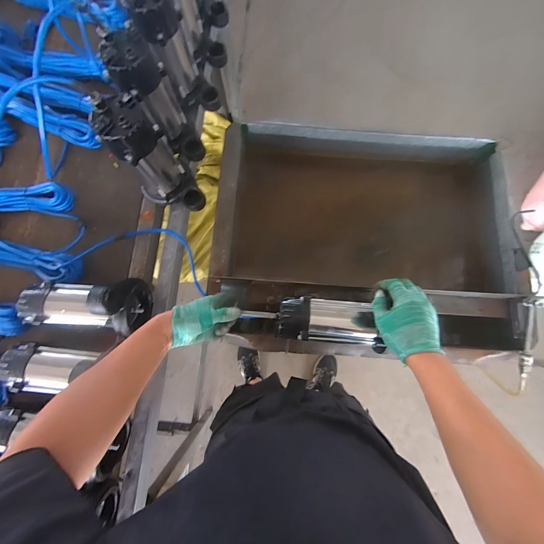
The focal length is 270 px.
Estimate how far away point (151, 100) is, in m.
0.525
